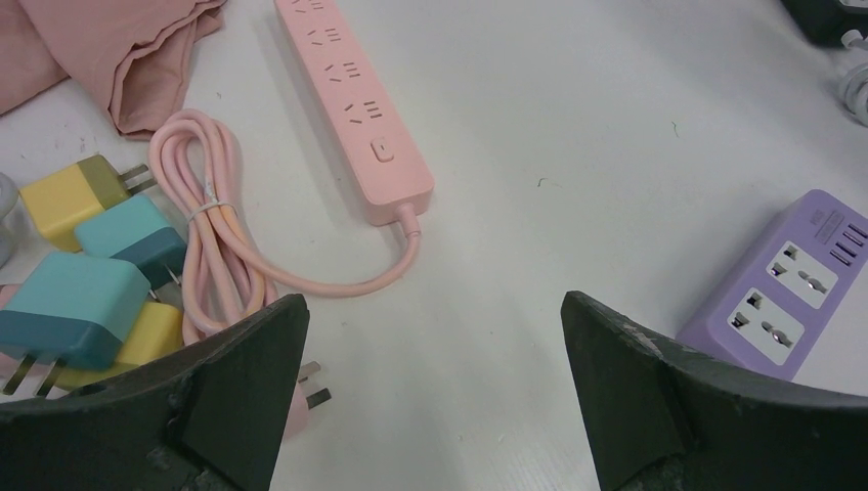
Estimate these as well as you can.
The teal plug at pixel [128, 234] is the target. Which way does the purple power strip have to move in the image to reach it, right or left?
Left
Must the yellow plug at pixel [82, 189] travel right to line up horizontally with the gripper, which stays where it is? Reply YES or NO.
YES
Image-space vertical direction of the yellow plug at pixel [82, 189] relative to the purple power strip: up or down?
Up
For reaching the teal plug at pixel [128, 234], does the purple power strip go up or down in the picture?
Up
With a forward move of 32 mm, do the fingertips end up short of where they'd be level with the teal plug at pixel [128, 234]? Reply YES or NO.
YES
